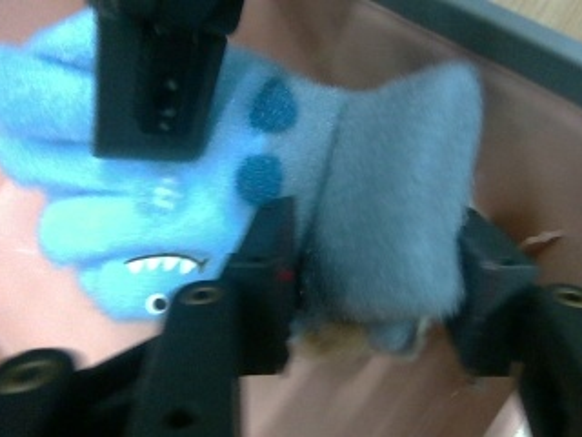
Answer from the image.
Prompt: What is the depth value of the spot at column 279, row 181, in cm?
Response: I'd say 9.6 cm.

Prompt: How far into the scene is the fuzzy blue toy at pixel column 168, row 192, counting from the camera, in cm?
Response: It's about 9.7 cm away.

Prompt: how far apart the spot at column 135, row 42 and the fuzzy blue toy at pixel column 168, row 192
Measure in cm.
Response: Roughly 3.4 cm in a straight line.

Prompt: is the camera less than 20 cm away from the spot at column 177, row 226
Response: Yes

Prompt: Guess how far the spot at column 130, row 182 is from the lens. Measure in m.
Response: 0.099 m from the camera.

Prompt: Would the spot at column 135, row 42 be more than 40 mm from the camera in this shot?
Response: Yes

